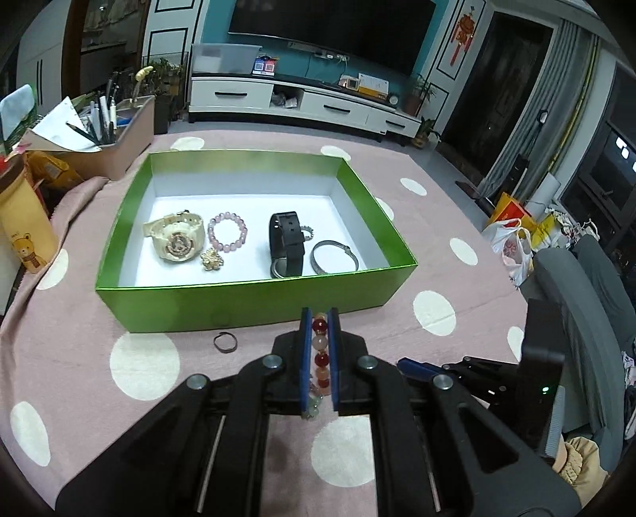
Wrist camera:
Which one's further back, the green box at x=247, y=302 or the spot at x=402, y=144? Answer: The spot at x=402, y=144
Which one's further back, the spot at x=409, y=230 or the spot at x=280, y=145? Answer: The spot at x=280, y=145
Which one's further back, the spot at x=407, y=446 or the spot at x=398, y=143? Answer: The spot at x=398, y=143
